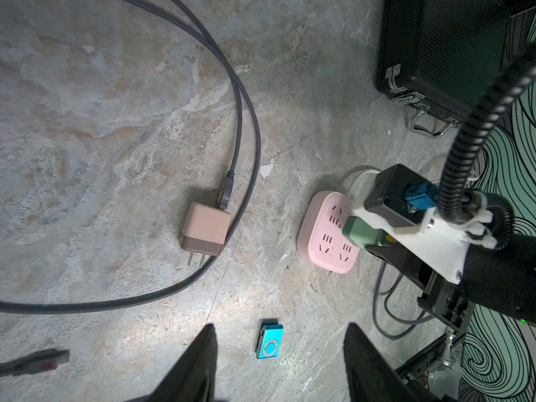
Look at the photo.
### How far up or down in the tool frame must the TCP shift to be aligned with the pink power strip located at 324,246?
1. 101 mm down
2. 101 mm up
1

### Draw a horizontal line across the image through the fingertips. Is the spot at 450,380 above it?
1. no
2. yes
1

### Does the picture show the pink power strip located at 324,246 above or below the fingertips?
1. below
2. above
2

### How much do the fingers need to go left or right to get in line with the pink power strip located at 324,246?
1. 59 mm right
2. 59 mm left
1

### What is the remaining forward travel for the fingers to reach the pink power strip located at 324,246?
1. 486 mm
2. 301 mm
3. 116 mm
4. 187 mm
4

